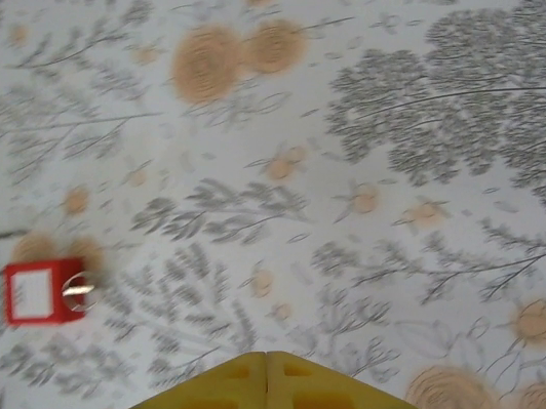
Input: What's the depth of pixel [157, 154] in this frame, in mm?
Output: 240 millimetres
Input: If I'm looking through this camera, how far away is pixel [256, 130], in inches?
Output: 8.8 inches
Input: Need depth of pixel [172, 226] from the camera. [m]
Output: 0.233 metres
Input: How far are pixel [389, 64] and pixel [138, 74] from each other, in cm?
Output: 14.9 centimetres
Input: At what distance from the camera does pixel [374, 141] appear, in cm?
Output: 20.4 centimetres
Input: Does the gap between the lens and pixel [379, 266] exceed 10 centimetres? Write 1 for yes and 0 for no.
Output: 1
